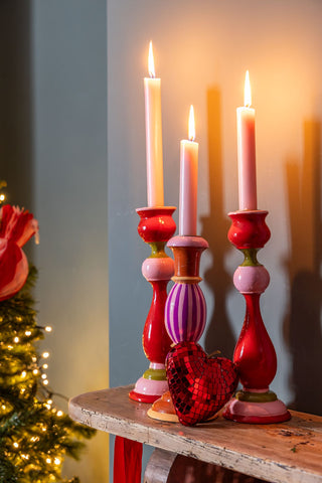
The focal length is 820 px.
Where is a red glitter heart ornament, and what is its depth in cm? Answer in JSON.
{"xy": [198, 382], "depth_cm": 98.7}
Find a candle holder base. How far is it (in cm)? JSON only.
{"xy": [257, 409], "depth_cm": 101.3}
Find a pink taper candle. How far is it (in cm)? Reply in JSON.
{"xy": [154, 137], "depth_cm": 116.8}
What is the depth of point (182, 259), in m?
1.087
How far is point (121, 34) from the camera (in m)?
1.400
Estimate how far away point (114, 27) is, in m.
1.415
